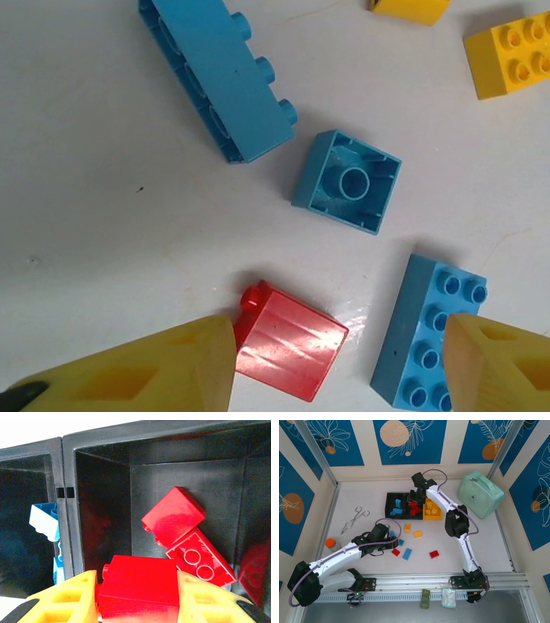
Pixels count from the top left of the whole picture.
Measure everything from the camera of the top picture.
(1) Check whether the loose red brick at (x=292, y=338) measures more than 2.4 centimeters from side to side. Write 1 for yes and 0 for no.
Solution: 1
